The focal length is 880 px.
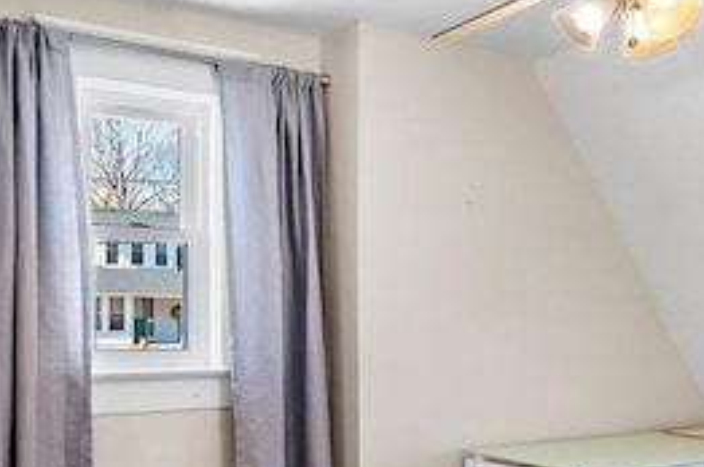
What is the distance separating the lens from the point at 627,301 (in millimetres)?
4077

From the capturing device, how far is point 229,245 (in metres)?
3.08

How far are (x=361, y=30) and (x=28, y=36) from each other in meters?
1.19

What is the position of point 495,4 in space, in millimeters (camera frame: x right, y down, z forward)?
(468, -759, 3178)

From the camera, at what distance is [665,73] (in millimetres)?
3390

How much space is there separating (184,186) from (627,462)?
1865 mm

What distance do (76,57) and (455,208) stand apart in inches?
59.7

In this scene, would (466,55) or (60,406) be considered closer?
(60,406)

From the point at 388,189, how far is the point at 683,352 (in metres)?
1.85

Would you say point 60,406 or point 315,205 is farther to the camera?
point 315,205

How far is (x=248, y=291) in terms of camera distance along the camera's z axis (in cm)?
306

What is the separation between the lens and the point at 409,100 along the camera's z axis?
343 centimetres

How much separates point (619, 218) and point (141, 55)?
2.18 metres

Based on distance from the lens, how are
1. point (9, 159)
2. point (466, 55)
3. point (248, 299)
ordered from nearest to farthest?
point (9, 159)
point (248, 299)
point (466, 55)

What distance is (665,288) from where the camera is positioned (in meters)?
4.08

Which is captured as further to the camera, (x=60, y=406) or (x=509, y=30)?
(x=509, y=30)

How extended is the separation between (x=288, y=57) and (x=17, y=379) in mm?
1571

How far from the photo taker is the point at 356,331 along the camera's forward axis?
126 inches

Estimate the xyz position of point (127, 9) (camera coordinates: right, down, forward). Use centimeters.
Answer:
(-76, -74, 298)

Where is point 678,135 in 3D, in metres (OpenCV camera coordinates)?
(1.20, -0.35, 3.53)

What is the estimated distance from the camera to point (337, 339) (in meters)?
3.26

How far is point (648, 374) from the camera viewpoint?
13.6 feet

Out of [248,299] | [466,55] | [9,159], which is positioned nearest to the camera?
[9,159]
